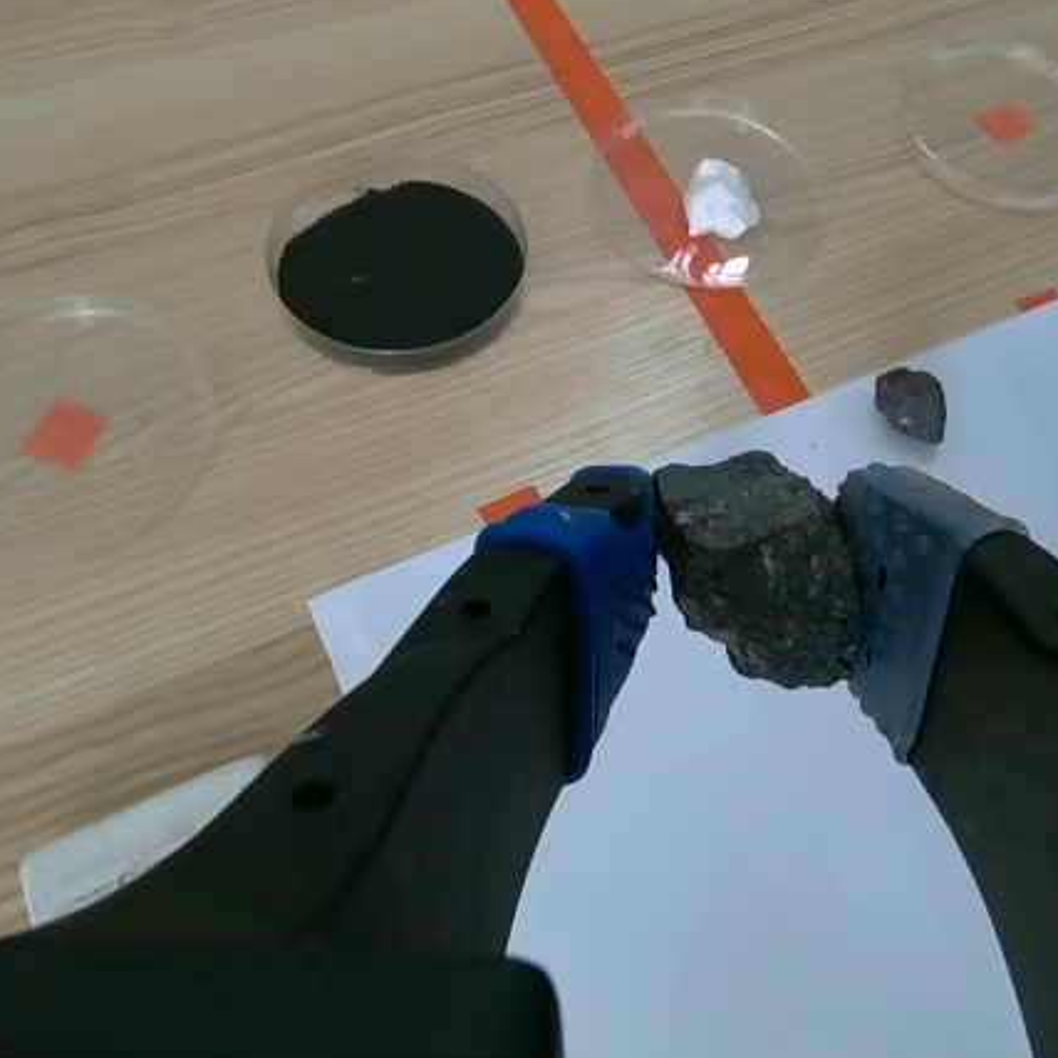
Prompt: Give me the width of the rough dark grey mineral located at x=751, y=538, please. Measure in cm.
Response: Best guess: 2.4 cm.

